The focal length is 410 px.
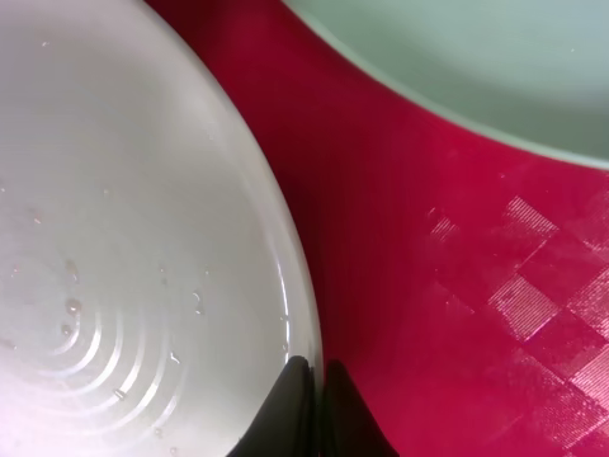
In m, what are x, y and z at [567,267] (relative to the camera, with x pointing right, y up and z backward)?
(0.054, -0.008, -0.083)

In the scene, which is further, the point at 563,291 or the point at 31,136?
the point at 31,136

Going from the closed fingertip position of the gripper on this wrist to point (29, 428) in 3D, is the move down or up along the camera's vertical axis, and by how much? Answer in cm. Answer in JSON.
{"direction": "down", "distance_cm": 2.9}

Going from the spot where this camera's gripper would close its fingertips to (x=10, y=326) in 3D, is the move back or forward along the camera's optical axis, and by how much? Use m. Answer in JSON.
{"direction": "forward", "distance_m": 0.030}

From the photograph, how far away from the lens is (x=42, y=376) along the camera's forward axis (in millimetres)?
125

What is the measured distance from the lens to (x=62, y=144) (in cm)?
10.5

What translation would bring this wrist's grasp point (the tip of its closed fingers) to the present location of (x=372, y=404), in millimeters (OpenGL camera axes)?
(15, -10, -8)

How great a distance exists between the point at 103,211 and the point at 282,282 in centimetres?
5.0

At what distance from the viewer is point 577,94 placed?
0.237ft

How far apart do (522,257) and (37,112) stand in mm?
120

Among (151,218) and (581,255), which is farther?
(151,218)

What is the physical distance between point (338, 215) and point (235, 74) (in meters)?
0.039

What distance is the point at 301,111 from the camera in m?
0.091

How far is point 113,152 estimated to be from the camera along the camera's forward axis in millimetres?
101

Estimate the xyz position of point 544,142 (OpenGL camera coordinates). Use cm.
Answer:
(3.9, 1.4, -6.4)

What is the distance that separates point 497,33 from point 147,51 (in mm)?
73

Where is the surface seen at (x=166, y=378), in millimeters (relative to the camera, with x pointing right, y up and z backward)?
(-37, -41, -112)

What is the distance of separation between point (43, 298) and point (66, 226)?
25 millimetres

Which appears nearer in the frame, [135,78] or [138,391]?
[135,78]

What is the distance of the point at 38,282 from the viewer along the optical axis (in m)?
0.118

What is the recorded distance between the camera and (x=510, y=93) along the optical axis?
0.074 m

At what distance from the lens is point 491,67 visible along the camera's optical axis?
76mm

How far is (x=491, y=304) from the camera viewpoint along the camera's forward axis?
89 mm

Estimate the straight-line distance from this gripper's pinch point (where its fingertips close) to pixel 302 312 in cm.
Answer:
1.5

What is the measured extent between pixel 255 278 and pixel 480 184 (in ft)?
0.177
